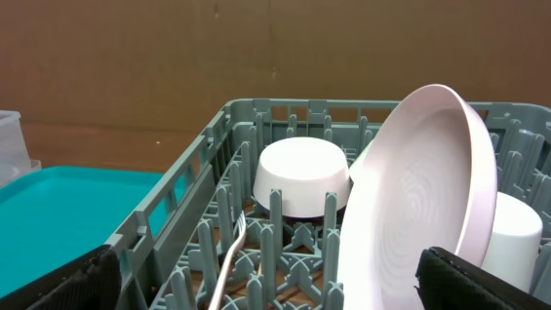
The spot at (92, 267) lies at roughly 8.0 centimeters from the camera.
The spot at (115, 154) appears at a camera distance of 59.5 centimeters.
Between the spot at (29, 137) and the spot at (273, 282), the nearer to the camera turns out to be the spot at (273, 282).
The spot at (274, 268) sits 27.4 centimeters from the camera.
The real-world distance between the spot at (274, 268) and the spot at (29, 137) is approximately 69.1 centimeters.
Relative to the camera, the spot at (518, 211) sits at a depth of 26.6 centimeters.
